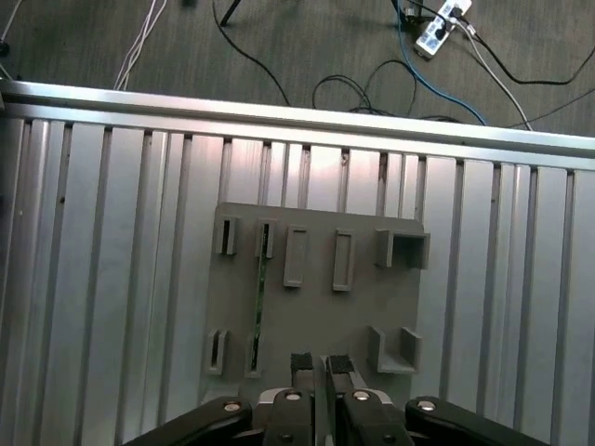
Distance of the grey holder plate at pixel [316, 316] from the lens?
14.1 inches
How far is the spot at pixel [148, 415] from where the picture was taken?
14.1 inches
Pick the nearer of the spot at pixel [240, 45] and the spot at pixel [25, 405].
the spot at pixel [25, 405]
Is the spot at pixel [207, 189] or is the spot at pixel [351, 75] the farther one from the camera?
the spot at pixel [351, 75]
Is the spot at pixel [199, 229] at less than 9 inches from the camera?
no
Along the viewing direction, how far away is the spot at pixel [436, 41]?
47.7 inches
